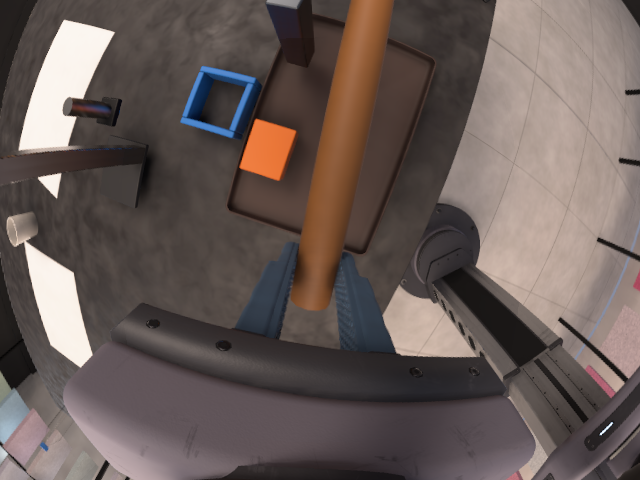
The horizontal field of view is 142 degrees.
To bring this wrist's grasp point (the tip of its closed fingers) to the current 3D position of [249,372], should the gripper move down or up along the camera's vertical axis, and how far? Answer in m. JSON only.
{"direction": "down", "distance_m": 0.017}

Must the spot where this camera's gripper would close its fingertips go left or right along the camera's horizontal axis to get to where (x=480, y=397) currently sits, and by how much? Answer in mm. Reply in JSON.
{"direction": "right", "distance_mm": 53}

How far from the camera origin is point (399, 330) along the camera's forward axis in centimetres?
131.4

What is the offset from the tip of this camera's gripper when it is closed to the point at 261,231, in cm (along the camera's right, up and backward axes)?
(-7.5, 2.8, -12.7)

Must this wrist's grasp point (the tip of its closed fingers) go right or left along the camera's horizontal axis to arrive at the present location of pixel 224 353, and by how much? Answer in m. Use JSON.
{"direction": "left", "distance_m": 0.024}

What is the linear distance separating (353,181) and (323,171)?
2.1cm

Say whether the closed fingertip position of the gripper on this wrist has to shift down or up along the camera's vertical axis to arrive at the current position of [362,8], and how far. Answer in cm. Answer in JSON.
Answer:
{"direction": "up", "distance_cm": 17.4}

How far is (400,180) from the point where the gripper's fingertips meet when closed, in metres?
0.18

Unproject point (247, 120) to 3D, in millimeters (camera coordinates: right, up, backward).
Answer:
(-89, 147, -286)

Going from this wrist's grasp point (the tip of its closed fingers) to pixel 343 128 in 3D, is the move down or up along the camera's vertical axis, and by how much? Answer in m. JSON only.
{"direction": "up", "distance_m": 0.086}

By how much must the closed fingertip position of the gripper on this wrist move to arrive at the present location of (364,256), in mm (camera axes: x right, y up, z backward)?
(62, -5, -136)

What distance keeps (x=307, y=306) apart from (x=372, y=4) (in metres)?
0.22

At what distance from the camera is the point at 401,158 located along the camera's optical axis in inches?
11.53

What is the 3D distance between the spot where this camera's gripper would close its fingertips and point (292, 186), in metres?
0.14

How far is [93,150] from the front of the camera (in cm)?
17.7

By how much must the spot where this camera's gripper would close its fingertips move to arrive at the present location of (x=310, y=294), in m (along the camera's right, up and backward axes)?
(-0.004, -0.022, 0.026)

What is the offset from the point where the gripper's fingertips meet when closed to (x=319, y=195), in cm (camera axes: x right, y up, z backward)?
(0.2, 4.5, 4.4)

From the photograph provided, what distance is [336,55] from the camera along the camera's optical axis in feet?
0.86

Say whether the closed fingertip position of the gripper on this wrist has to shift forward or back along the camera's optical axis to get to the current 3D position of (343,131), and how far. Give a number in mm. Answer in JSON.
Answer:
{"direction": "back", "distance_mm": 58}
